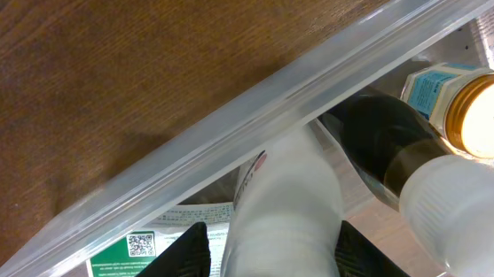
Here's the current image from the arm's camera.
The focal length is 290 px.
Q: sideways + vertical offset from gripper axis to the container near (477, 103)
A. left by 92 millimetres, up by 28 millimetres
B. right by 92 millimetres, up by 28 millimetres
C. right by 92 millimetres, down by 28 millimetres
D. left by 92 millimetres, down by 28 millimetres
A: B
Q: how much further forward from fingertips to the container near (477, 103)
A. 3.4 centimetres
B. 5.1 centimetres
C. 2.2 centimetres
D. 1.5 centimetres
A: B
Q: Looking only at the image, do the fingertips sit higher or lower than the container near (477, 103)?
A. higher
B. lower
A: B
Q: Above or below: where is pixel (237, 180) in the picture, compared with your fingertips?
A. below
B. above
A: B
